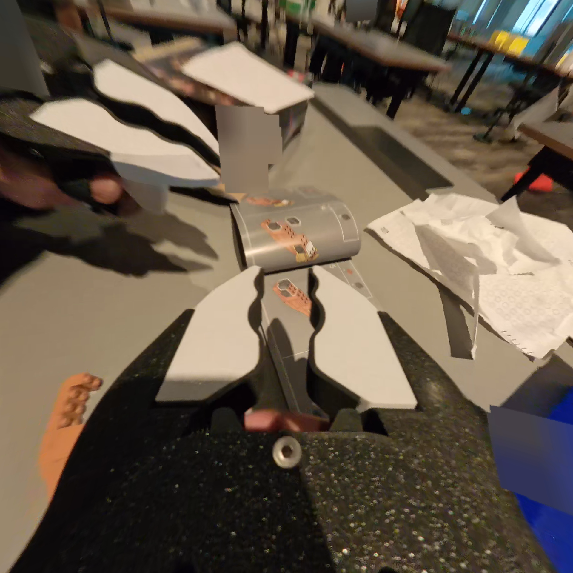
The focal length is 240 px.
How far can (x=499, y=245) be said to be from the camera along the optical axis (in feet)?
0.864

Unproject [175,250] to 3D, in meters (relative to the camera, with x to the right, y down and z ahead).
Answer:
(-0.119, -0.039, 0.256)

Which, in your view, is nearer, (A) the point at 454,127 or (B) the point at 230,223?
(B) the point at 230,223

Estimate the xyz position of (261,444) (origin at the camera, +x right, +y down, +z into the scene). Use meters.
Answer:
(-0.005, 0.033, 0.051)

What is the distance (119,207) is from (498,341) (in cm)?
36.7

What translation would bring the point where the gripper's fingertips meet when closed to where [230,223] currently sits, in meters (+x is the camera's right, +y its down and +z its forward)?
(-0.069, -0.068, 0.151)

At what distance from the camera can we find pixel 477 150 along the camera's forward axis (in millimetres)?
2883

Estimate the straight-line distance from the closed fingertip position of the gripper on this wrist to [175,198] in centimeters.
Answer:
23.7

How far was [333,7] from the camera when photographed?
8.452 ft

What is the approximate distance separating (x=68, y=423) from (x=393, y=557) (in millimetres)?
189

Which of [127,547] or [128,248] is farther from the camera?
[128,248]

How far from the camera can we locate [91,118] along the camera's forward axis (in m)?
0.131

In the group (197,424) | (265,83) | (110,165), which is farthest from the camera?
(265,83)

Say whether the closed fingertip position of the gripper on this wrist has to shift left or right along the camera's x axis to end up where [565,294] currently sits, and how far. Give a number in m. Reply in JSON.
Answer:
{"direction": "right", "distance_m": 0.287}

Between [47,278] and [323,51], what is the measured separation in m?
3.827

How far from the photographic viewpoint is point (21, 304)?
0.197m

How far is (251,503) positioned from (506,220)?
1.198 feet

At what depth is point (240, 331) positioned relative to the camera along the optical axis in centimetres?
8.4

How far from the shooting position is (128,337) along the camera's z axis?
0.640 ft

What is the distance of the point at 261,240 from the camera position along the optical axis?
231 mm

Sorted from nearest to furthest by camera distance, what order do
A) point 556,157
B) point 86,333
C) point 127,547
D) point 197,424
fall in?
1. point 127,547
2. point 197,424
3. point 86,333
4. point 556,157

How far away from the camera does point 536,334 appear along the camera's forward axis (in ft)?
0.802

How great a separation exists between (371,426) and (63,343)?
22.8 cm

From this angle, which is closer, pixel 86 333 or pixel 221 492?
pixel 221 492

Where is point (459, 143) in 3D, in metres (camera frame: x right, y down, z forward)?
(2.133, -1.766, 2.960)

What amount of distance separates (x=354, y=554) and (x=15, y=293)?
29.2 centimetres

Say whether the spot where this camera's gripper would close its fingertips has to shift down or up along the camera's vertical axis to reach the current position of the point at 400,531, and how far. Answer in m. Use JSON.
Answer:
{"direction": "down", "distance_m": 0.051}
